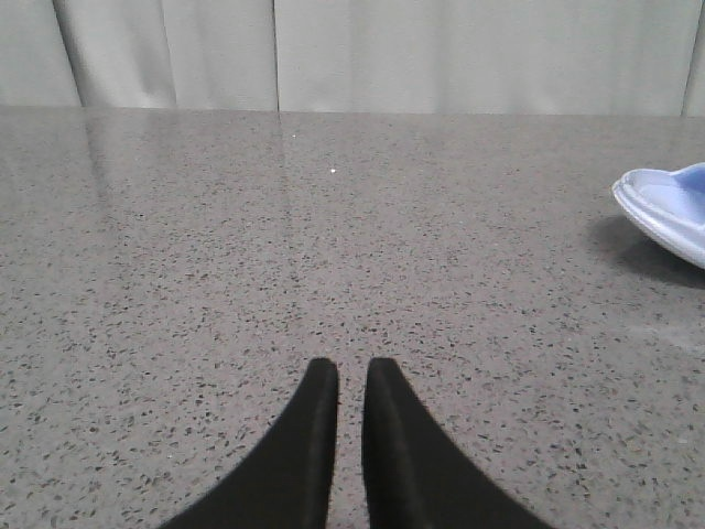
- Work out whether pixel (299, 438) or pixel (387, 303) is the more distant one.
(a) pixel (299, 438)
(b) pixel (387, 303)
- b
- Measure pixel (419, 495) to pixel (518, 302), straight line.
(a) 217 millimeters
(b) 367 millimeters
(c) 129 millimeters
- a
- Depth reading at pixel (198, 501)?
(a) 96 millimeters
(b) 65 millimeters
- b
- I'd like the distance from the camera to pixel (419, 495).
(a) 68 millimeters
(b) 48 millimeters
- a
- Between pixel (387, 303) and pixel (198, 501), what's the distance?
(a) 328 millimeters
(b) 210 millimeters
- b
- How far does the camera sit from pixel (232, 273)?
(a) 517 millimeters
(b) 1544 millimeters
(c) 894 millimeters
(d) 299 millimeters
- d
